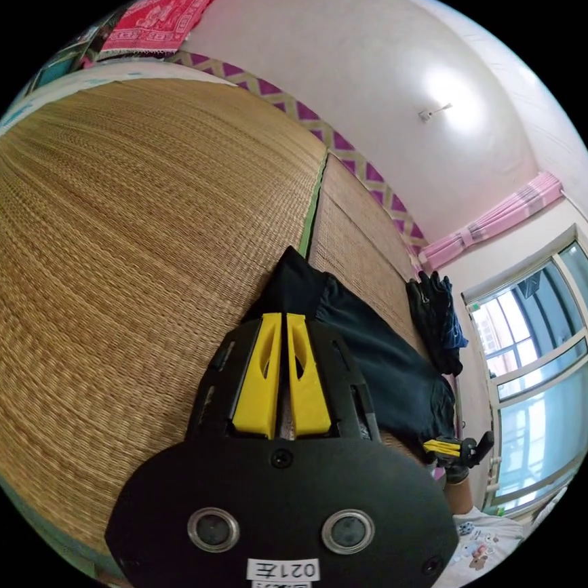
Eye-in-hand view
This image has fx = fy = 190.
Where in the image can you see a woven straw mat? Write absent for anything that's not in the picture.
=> 129,252
